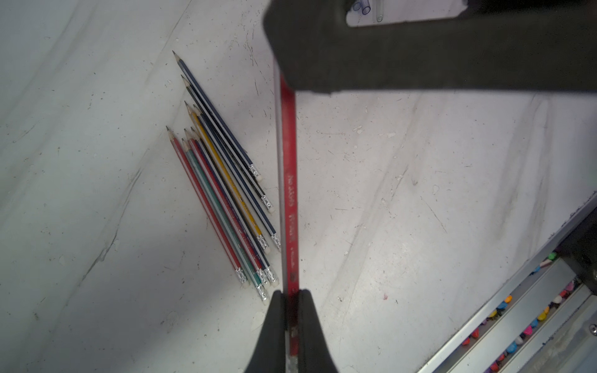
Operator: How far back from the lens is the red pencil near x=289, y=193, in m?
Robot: Approx. 0.076 m
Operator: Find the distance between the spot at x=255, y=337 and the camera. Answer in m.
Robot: Approx. 0.205 m
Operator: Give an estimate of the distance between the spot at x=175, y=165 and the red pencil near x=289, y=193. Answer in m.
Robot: Approx. 0.206 m
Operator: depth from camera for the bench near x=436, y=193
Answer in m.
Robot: Approx. 0.230 m
